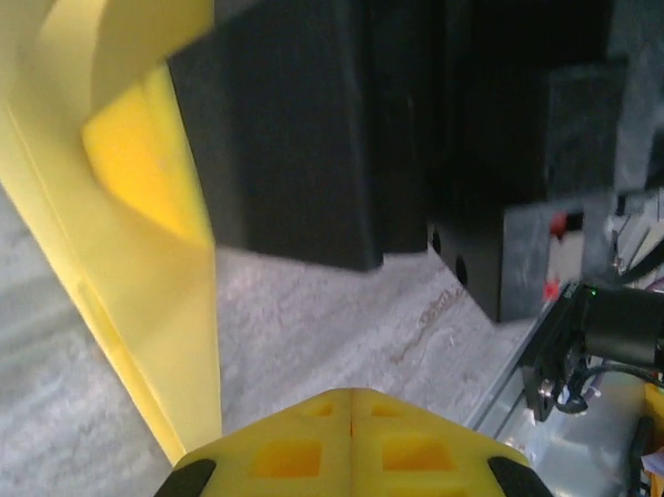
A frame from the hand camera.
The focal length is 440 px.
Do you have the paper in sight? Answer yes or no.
Yes.
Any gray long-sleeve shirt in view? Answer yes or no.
No.
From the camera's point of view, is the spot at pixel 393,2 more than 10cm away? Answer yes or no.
No.
